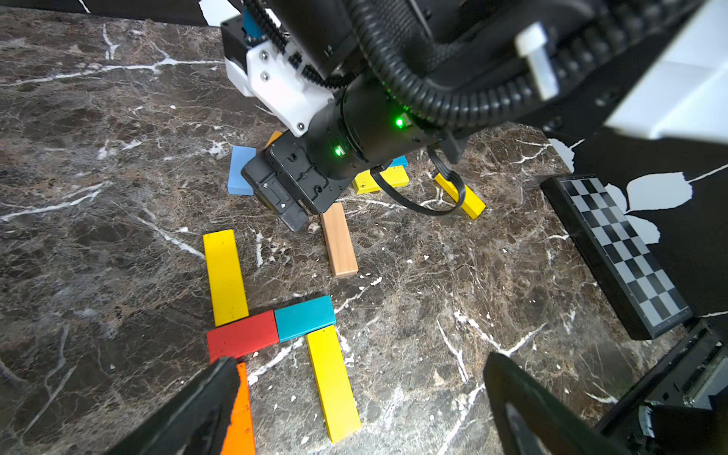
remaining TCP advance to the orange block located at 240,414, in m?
0.06 meters.
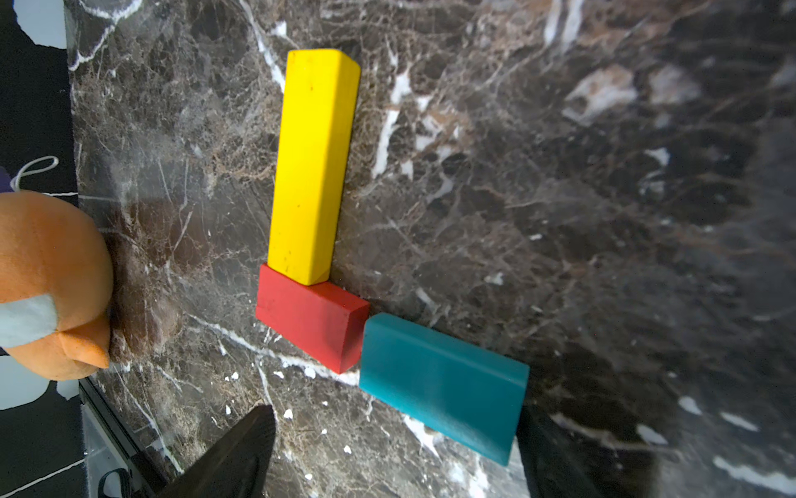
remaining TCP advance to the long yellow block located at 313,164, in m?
0.06 meters.
